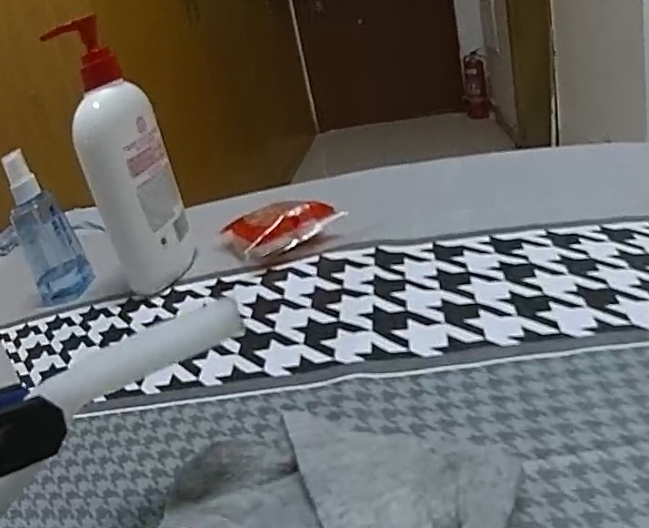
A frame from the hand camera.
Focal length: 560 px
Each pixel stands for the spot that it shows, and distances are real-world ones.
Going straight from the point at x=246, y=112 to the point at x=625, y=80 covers 1.65 m.
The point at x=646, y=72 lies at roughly 1.06 m from the camera.
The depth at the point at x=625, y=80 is 1.19 m.
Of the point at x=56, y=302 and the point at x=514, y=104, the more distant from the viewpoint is the point at x=514, y=104.
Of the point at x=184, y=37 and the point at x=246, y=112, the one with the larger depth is the point at x=246, y=112.
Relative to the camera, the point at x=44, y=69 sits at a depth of 1.32 m.
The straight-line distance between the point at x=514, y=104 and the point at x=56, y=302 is 2.65 m.
